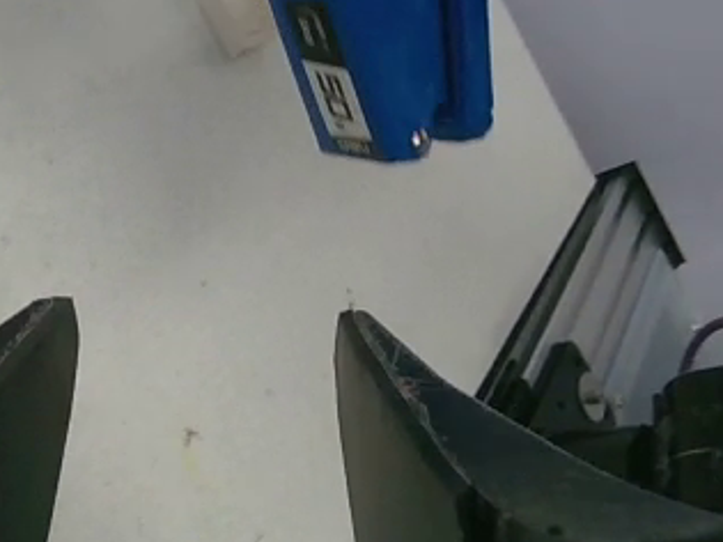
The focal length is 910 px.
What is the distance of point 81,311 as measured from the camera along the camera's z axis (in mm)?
310

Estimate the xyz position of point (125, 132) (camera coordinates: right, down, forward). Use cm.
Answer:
(-9.3, -5.5, 34.4)

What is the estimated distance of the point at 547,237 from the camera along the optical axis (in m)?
0.595

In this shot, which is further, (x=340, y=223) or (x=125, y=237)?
(x=340, y=223)

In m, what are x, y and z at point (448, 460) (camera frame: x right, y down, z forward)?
(0.008, 0.017, 0.087)

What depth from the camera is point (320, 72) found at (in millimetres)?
194

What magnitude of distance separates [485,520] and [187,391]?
0.283m

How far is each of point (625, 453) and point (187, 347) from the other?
23.3 centimetres

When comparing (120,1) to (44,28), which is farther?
(120,1)

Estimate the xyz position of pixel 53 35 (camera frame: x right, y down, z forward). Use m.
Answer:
(-0.116, -0.089, 0.326)

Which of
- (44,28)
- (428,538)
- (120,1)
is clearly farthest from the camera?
(120,1)

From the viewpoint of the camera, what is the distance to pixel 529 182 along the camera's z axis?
1.950 feet

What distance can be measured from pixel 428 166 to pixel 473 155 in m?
0.052

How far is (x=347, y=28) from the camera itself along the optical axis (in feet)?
0.601

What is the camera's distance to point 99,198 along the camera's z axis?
0.327 metres

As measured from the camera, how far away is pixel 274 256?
1.291ft

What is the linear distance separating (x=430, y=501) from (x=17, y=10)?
292 millimetres

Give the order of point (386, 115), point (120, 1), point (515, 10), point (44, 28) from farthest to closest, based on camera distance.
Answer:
1. point (515, 10)
2. point (120, 1)
3. point (44, 28)
4. point (386, 115)

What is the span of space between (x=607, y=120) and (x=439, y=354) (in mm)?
309

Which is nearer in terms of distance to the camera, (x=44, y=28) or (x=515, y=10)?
(x=44, y=28)

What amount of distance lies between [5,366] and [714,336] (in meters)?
0.733

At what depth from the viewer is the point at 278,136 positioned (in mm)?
414

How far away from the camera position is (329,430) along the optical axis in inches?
15.61
